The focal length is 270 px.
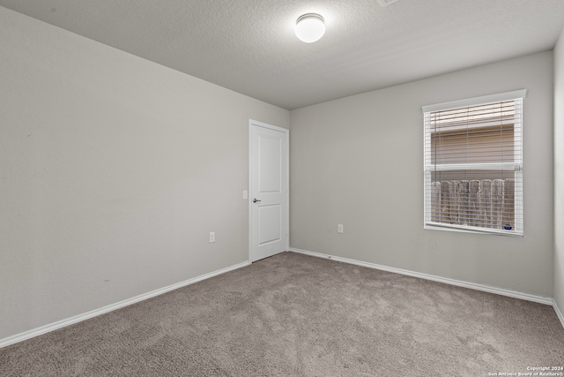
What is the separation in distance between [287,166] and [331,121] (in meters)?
1.04

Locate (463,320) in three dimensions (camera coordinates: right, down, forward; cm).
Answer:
(156, 113, 228)

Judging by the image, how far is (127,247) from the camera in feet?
8.52

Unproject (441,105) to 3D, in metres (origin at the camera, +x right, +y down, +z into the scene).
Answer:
(1.85, -0.96, 3.09)

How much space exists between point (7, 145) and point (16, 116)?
0.22 m

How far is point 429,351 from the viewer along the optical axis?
1854 millimetres

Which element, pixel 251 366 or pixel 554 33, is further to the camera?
pixel 554 33

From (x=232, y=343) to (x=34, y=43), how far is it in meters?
2.75

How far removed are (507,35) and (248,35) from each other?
7.24 ft

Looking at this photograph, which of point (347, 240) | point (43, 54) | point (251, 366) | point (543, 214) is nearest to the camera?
point (251, 366)

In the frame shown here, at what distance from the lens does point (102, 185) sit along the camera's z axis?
2.43 m

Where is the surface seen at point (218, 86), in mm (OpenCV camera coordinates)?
(-814, -1321, 3438)

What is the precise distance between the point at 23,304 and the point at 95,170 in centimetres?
114

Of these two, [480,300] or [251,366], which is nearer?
[251,366]

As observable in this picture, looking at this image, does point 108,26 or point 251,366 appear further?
point 108,26

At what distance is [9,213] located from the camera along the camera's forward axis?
1.97 m

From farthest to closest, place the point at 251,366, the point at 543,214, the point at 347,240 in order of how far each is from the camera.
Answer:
the point at 347,240, the point at 543,214, the point at 251,366

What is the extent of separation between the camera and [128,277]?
102 inches

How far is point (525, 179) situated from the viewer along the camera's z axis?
2627mm

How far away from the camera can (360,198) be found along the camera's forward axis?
12.4 ft

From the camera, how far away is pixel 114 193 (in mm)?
2508

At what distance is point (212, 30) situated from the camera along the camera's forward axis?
2.19 meters

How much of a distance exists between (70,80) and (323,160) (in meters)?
3.14
